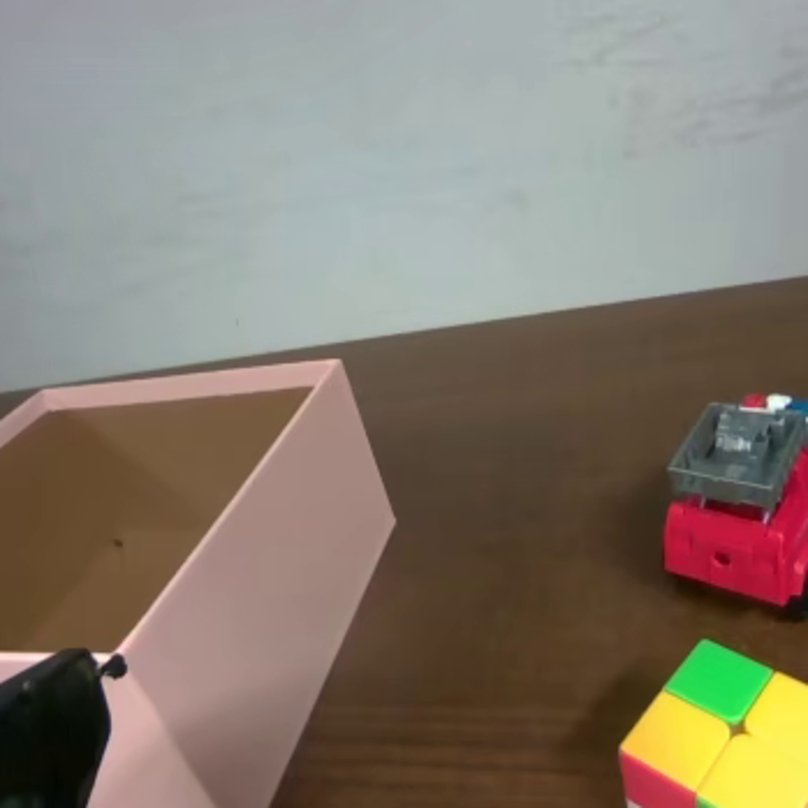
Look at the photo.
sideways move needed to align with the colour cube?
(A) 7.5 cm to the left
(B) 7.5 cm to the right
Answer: B
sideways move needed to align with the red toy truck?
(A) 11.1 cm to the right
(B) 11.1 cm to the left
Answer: A
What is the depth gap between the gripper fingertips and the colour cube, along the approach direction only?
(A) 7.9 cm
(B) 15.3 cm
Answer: A
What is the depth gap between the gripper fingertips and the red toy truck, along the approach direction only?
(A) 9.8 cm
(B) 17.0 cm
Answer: B
